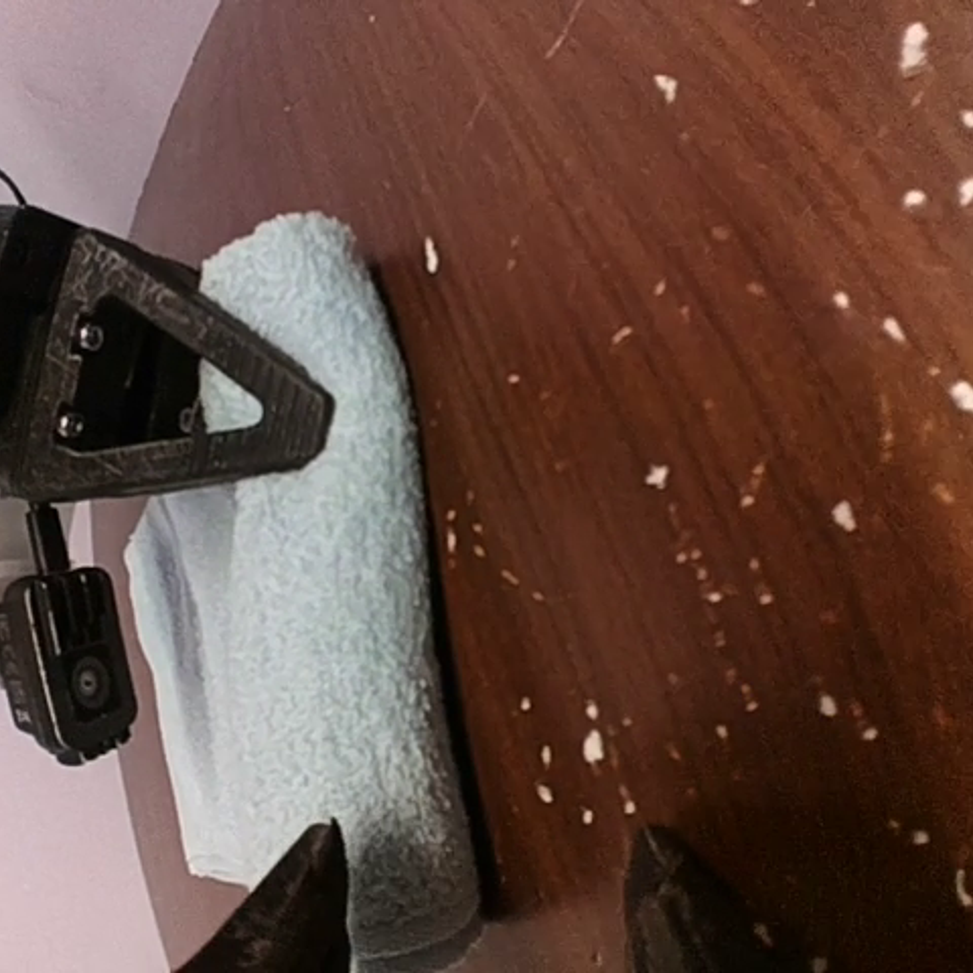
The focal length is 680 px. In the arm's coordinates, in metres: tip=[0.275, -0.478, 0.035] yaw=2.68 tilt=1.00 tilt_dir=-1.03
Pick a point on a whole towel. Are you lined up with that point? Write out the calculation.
Whole towel: at (280, 588)
Going straight down, the gripper lands at: (581, 827)
Gap right in the picture ≈ -0.058 m
Gap up in the picture ≈ 0.038 m
Picture right, in the arm's axes = (cos(yaw), sin(yaw)) = (cos(2.68), sin(2.68)) = (-0.895, 0.445)
Picture up, in the arm's axes = (-sin(yaw), cos(yaw)) = (-0.445, -0.895)
Move = gap right * picture right + gap up * picture up = -0.058 * (-0.895, 0.445) + 0.038 * (-0.445, -0.895) = (0.035, -0.060) m
New position = tip + move = (0.275, -0.478) + (0.035, -0.060) = (0.310, -0.538) m
Length of the move = sqrt(0.035^2 + (-0.060)^2) = 0.069 m
Lined up (within 0.02 m)? 0.069 >= 0.02, so no
